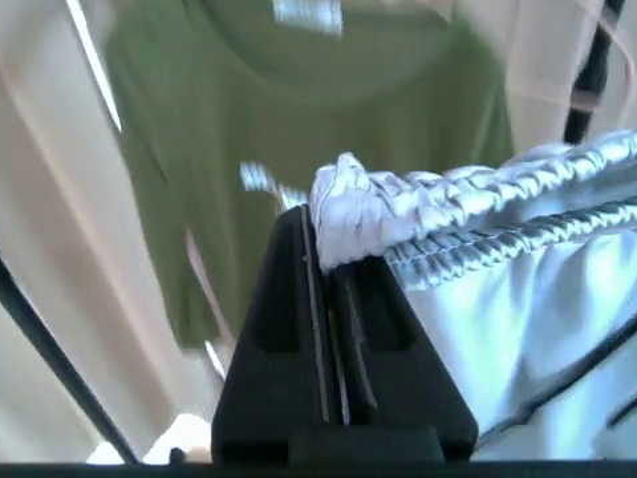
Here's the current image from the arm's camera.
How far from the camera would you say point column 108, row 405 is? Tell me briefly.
Its depth is about 87.2 cm.
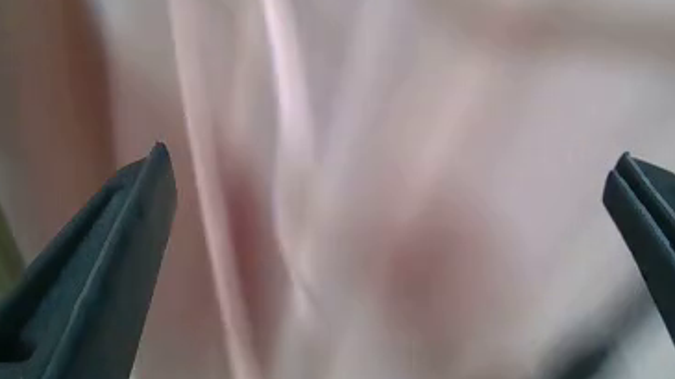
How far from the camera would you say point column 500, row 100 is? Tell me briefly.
Its depth is about 50.4 cm.
